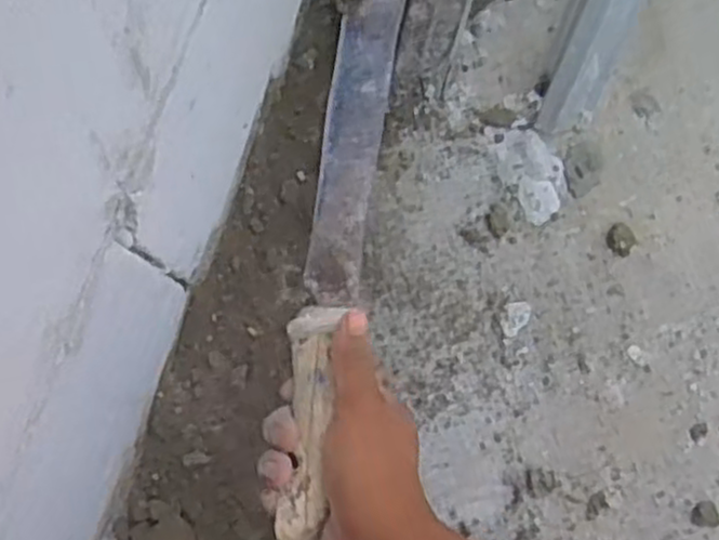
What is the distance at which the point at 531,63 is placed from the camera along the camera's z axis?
23.42 inches

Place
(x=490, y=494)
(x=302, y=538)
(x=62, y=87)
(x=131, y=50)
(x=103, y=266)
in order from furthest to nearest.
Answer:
(x=490, y=494) > (x=302, y=538) > (x=103, y=266) > (x=131, y=50) > (x=62, y=87)

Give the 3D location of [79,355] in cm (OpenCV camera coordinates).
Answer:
(-12.1, 3.7, 35.7)

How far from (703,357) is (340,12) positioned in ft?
1.134

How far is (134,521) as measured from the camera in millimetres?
534

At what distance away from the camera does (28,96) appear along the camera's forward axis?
23.9 cm

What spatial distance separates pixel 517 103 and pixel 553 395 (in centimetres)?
20.7

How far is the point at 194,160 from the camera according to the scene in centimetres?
43.7

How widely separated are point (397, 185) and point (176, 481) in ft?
0.810

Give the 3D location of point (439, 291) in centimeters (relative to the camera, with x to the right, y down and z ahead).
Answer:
(5.5, 1.5, 56.9)

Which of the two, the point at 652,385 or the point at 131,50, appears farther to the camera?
the point at 652,385

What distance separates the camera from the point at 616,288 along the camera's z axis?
569 mm

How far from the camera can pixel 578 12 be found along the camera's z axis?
1.747 feet

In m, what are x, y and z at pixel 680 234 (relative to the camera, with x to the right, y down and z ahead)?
(0.223, -0.025, 0.575)

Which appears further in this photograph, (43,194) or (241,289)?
(241,289)

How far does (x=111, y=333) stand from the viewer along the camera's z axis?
0.397m

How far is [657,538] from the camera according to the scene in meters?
0.544

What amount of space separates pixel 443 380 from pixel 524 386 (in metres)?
0.054

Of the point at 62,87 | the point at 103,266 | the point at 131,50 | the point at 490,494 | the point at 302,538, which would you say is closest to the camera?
the point at 62,87

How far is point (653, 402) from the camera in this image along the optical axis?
557 mm

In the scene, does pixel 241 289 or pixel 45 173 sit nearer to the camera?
pixel 45 173

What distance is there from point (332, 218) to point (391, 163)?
92mm

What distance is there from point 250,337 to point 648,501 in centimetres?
28.5
